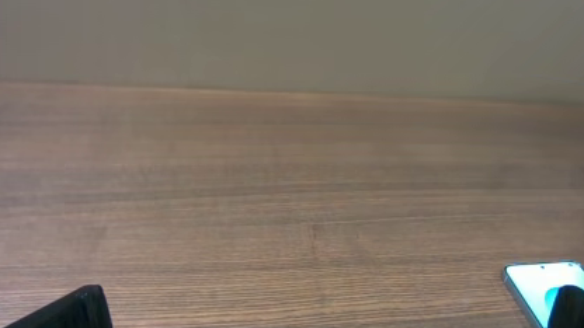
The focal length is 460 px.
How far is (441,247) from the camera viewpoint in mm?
370

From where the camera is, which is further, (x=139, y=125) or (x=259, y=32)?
(x=259, y=32)

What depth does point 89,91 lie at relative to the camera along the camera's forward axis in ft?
1.909

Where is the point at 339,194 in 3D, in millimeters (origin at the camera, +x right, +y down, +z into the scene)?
(45, 28, 426)

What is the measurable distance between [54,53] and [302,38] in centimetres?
30.4

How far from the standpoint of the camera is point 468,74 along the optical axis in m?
0.635

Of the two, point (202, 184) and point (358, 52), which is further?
point (358, 52)

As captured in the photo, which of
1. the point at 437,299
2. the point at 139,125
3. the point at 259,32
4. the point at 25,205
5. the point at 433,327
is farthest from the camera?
the point at 259,32

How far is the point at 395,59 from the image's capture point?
61.4 cm

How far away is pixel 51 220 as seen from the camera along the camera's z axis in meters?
0.375

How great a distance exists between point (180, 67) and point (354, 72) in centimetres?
23.0

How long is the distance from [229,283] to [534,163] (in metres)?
0.373

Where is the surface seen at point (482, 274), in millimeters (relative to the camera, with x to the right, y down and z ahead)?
(149, 86, 345)

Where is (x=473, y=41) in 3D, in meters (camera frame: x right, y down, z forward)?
(0.254, -0.171, 0.608)

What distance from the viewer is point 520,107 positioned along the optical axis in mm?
639

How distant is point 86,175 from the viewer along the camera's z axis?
42.8 cm

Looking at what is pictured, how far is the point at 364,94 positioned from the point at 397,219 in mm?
280

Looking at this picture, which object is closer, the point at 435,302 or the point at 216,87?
the point at 435,302

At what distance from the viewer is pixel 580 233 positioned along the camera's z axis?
1.294 ft

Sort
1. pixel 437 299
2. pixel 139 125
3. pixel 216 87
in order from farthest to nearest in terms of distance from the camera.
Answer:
1. pixel 216 87
2. pixel 139 125
3. pixel 437 299

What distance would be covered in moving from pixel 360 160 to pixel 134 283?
253 millimetres

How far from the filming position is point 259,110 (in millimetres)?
568
